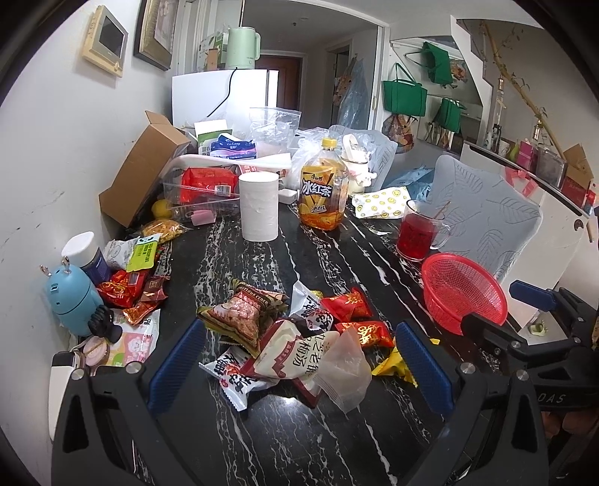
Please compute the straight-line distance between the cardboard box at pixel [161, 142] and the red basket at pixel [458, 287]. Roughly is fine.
Around 66 cm.
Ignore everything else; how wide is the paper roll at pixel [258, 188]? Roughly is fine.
I'd put it at 7 cm.
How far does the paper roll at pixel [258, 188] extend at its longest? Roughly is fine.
It's 14 cm long.
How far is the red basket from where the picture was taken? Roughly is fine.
Its depth is about 37 cm.
